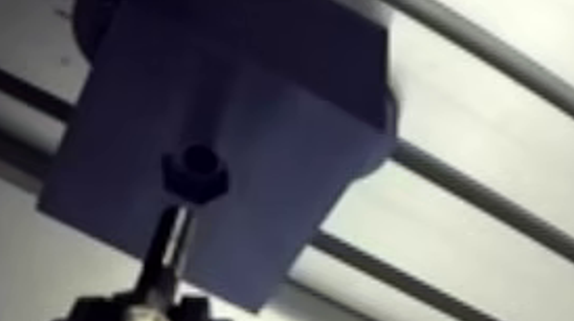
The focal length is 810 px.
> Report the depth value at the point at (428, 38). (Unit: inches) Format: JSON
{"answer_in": 10.3}
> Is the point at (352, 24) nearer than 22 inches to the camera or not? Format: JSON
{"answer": true}
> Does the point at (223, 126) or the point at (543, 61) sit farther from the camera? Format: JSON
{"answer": "point at (543, 61)"}
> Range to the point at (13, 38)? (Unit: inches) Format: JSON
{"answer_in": 11.0}
